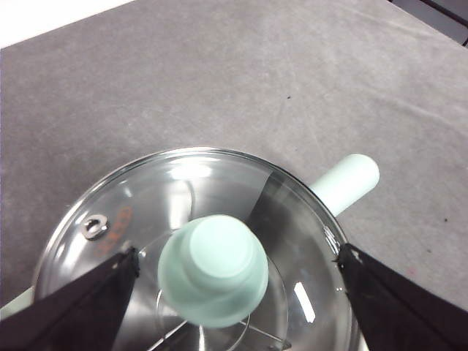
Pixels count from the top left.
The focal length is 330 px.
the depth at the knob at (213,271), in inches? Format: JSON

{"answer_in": 5.1}

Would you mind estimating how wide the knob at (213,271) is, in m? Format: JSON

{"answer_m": 0.046}

